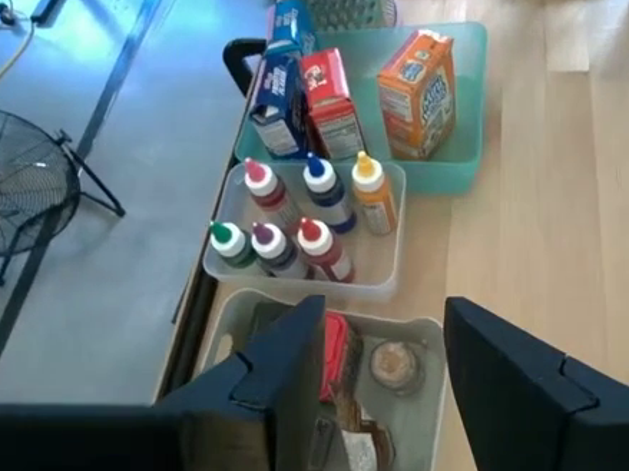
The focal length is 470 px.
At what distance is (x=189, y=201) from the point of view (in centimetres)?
168.6

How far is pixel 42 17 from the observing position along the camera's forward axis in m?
2.576

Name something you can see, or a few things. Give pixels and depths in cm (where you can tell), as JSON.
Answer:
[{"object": "red box", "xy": [337, 357], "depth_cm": 35.8}, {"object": "round jar lid", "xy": [390, 362], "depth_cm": 36.6}, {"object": "orange box", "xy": [420, 72], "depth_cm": 40.6}, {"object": "bottle tub", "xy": [384, 266]}, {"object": "green tray", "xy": [469, 161]}]

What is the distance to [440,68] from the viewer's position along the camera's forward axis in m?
0.435

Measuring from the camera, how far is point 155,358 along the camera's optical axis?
4.721ft

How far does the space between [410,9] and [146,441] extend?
68.0 cm

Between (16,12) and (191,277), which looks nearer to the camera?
(191,277)

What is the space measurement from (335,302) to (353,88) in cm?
28.4

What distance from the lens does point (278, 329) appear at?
85mm

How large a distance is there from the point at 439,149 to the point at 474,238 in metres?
0.113

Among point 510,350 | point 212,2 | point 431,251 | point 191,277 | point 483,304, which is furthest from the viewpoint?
point 212,2

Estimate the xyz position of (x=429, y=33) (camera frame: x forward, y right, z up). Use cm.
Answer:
(42.2, 10.6, 18.7)

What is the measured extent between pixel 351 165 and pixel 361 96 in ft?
0.522

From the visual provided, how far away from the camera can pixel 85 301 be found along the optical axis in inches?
63.46

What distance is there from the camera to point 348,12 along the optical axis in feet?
1.831

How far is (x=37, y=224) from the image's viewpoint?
68.69 inches

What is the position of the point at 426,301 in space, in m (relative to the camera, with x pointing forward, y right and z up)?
(0.440, 0.108, -0.063)

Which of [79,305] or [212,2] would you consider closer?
[79,305]
